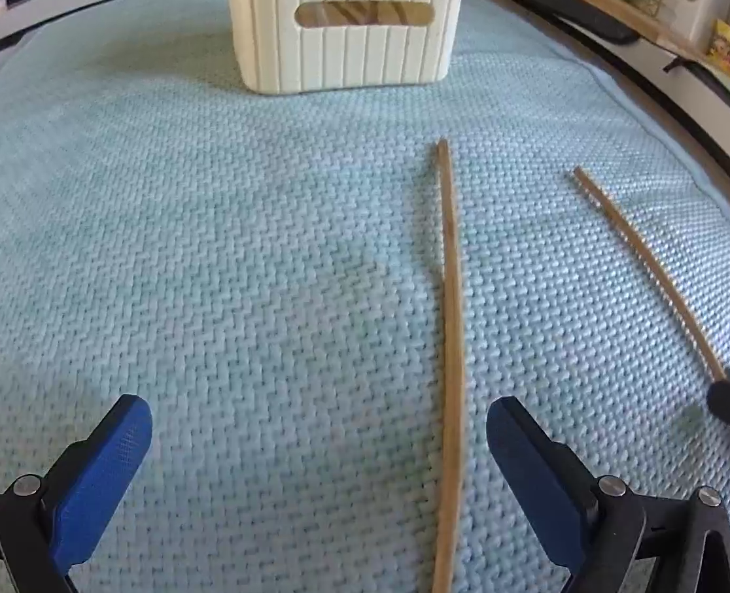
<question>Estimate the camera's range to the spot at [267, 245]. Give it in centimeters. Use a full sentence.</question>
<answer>Seen from the camera, the spot at [267, 245] lies at a depth of 17.0 centimeters.</answer>
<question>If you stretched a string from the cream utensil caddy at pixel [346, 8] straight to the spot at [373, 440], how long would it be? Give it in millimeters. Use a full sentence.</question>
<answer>The cream utensil caddy at pixel [346, 8] and the spot at [373, 440] are 241 millimeters apart.</answer>
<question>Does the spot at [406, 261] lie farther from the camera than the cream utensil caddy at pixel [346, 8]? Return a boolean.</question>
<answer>False</answer>
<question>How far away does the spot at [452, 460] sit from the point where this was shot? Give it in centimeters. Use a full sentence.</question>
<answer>From the viewpoint of this photo, the spot at [452, 460] is 12.4 centimeters away.</answer>
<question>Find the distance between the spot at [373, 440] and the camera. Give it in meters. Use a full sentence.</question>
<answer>Seen from the camera, the spot at [373, 440] lies at a depth of 0.127 meters.</answer>
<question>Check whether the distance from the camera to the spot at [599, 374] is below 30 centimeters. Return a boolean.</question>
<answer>True</answer>
